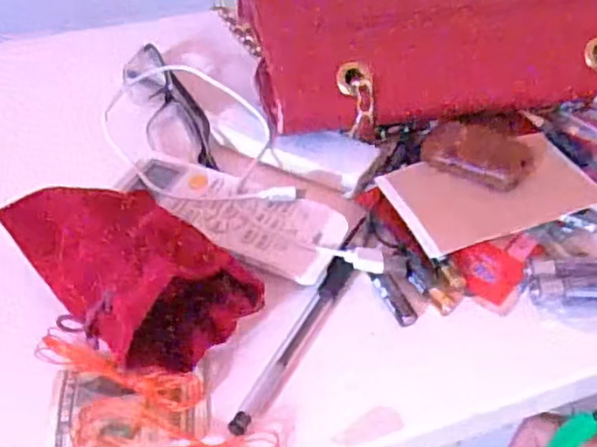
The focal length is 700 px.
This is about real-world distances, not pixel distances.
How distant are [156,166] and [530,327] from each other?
219 millimetres

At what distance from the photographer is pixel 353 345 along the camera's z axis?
329 mm

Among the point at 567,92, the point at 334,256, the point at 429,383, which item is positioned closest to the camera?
the point at 429,383

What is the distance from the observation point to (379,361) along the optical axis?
0.325m

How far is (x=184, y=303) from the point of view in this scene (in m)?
0.284

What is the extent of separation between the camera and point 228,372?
31.7cm

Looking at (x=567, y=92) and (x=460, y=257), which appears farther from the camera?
(x=567, y=92)

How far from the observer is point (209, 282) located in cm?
29.1

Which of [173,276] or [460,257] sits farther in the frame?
[460,257]

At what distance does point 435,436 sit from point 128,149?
0.805 feet

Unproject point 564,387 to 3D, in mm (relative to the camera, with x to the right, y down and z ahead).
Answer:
(121, 75, 316)

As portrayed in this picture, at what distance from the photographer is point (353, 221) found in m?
0.383

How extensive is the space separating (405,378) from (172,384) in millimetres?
105

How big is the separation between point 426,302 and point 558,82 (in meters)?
0.189

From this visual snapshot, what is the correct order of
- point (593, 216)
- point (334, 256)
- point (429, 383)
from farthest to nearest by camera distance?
1. point (593, 216)
2. point (334, 256)
3. point (429, 383)

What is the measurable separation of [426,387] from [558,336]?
70 millimetres

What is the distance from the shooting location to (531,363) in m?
0.322

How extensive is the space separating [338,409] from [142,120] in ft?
0.757

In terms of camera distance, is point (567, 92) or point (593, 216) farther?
point (567, 92)

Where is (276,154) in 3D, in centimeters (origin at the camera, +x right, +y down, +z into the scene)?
(-1.3, -4.1, 41.3)

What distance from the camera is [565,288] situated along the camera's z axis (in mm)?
344

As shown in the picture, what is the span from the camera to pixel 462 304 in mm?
347

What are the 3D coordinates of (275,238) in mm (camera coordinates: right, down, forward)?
(-12, 8, 352)
